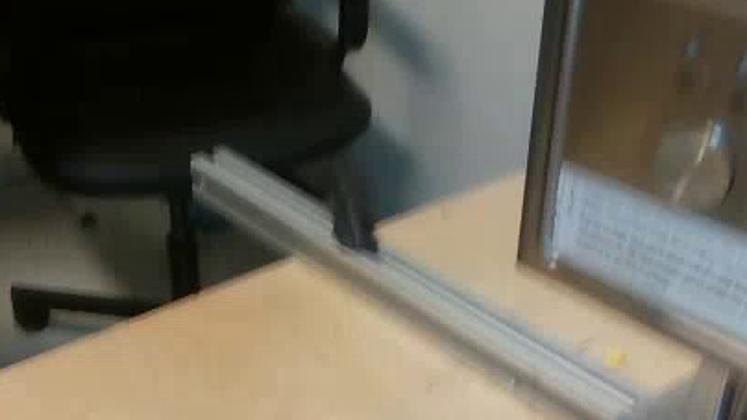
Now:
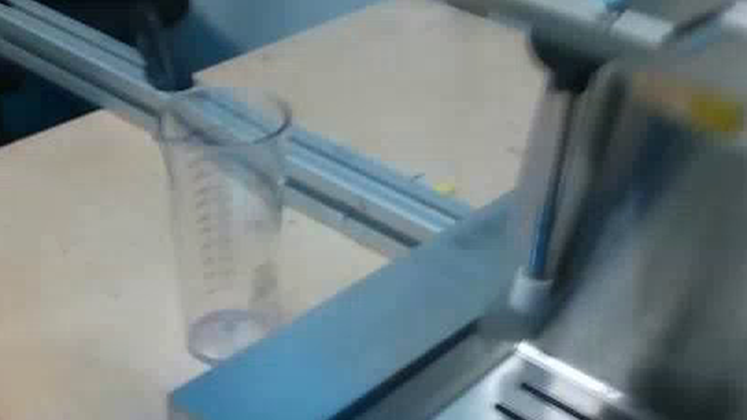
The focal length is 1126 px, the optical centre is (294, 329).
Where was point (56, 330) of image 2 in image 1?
out of view
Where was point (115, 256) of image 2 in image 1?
[301, 408]
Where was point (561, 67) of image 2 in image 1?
hidden
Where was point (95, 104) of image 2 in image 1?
[286, 252]
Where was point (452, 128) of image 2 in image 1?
hidden
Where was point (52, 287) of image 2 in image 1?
out of view
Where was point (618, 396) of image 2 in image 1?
out of view
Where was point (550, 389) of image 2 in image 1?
out of view
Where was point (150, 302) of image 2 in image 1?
out of view
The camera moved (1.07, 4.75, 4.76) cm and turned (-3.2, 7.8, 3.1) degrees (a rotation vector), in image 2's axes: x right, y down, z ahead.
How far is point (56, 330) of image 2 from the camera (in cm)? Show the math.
In image 1: out of view, so can't triangulate
Depth ~ 51.9 cm
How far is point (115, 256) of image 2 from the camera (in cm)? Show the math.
In image 1: (301, 408)
Lens distortion: small
With the camera's turn undone = (301, 408) rotated by (3.2, -7.8, -3.1) degrees = (150, 349)
Disparity in y = 349 - 256 = 93 px
Pixels from centre = 349 - 329 = 20 px
Depth = (focal length * move down - pixels from centre * move ahead) / disparity = (1126 * 4.75 - 20 * 4.76) / 93 = (5348.5 - 95.2) / 93 = 5253.3 / 93 = 56.5 cm
